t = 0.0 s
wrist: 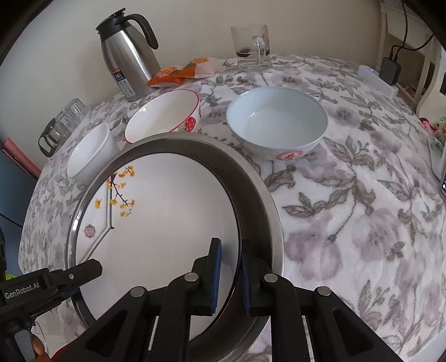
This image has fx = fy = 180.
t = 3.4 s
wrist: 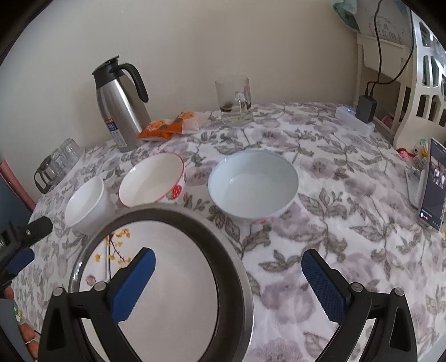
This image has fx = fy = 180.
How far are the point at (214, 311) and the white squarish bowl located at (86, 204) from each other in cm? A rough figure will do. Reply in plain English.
My estimate is 34 centimetres.
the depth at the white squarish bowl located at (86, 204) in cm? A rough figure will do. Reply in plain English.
The camera is 30 centimetres from the white squarish bowl located at (86, 204).
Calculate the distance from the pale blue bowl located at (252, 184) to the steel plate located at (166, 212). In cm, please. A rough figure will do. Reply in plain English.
approx 12 centimetres
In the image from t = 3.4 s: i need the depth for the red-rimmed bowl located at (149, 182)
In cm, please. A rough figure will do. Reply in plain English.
30 centimetres, roughly.
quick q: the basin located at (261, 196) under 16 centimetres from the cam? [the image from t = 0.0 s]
yep
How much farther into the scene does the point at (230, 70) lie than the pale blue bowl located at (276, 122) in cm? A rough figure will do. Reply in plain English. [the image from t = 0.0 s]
The point at (230, 70) sits 16 centimetres further back.
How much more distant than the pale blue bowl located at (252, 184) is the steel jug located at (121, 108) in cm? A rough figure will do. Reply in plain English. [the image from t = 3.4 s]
Approximately 13 centimetres.
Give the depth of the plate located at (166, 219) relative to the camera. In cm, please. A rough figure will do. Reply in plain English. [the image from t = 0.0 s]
16 centimetres, roughly.
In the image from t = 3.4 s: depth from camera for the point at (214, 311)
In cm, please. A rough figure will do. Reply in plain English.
It's 12 centimetres away.
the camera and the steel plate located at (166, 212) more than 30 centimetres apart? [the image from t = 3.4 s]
nope
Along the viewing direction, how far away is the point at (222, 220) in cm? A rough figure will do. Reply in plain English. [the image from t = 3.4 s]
About 24 centimetres from the camera.
